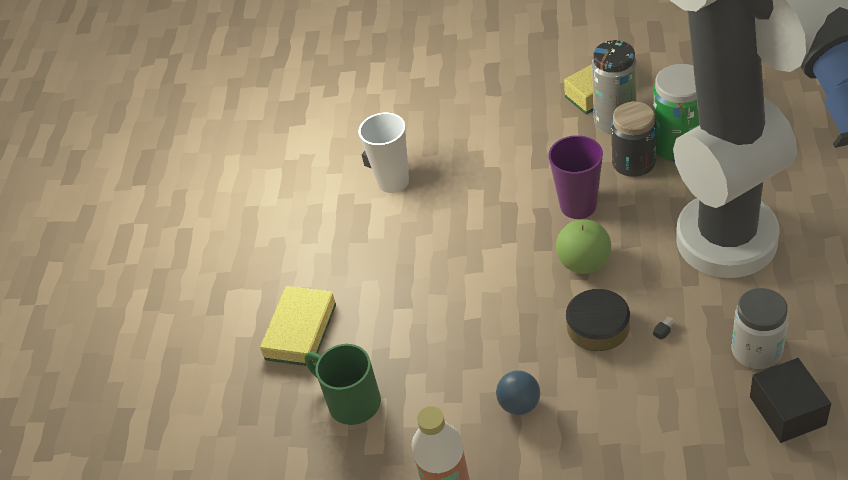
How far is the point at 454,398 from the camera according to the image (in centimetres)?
152.1

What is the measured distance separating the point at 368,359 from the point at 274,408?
0.165 metres

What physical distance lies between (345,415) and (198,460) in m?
0.203

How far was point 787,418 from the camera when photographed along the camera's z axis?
4.519 feet

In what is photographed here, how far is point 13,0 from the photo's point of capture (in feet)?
7.506

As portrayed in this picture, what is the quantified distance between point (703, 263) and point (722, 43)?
1.141 ft

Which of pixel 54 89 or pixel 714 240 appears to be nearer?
pixel 714 240

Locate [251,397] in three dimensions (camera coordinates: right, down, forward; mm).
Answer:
(-234, 214, 1567)

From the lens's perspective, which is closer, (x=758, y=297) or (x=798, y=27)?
(x=798, y=27)

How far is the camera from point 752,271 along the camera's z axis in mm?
1582

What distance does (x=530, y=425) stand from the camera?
147.8 cm

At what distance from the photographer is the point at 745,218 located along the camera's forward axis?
5.062ft

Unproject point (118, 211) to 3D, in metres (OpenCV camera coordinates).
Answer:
(-0.488, -0.046, 1.845)

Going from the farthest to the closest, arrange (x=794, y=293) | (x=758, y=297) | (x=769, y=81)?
1. (x=769, y=81)
2. (x=794, y=293)
3. (x=758, y=297)

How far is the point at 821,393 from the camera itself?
1.393m

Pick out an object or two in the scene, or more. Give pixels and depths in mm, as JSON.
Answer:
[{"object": "jar", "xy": [633, 139], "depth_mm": 1678}, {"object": "box", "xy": [790, 400], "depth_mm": 1393}]

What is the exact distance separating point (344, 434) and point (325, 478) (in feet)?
0.220

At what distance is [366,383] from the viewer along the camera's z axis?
57.91 inches
